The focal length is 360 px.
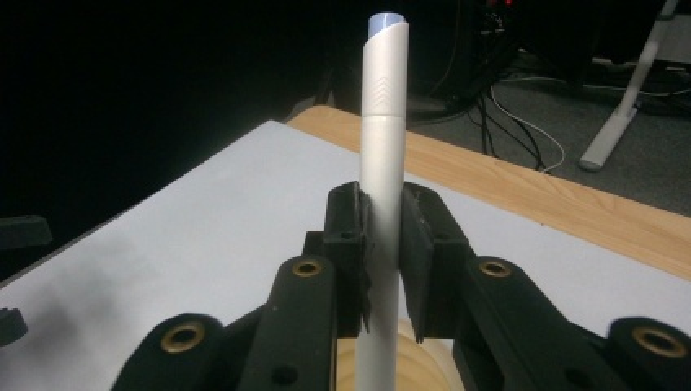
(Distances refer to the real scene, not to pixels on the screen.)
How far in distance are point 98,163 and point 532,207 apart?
63.8 cm

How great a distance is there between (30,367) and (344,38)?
142.0cm

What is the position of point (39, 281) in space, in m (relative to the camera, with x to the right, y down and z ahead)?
(-0.322, 0.091, 0.371)

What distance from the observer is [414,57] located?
1481 mm

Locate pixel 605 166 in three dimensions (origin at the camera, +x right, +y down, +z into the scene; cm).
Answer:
(92.2, -10.0, 124.3)

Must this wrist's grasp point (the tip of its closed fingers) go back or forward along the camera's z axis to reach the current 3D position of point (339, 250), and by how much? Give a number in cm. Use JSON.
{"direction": "back", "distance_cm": 3.8}

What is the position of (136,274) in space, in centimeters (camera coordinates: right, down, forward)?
(-21.2, 8.1, 35.8)

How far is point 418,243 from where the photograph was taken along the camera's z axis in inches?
3.19

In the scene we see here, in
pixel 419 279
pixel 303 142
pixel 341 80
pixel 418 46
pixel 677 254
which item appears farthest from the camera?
pixel 341 80

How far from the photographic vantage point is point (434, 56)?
1.438m

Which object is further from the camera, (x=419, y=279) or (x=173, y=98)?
(x=173, y=98)

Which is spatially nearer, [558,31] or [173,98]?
[173,98]

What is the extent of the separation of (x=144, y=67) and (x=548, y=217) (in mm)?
661

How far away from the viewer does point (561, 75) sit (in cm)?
152.7

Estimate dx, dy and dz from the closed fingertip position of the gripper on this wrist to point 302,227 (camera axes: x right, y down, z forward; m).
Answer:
(-0.053, 0.027, 0.259)

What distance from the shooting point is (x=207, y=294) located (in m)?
0.327

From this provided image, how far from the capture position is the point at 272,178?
44.0cm

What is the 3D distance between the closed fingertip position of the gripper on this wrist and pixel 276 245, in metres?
0.261

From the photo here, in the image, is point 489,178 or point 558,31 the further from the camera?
point 558,31

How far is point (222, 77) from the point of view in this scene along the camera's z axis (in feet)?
2.625

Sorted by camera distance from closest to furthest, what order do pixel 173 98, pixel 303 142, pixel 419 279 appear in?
pixel 419 279 → pixel 303 142 → pixel 173 98

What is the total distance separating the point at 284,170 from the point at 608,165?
4.227 feet

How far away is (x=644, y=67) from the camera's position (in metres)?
1.244

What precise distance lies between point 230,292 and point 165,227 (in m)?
0.140

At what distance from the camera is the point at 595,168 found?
48.10 inches

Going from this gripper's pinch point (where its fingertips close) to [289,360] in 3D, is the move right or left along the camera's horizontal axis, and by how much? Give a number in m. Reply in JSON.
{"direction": "left", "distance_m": 0.016}

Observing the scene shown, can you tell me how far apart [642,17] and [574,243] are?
1492 millimetres
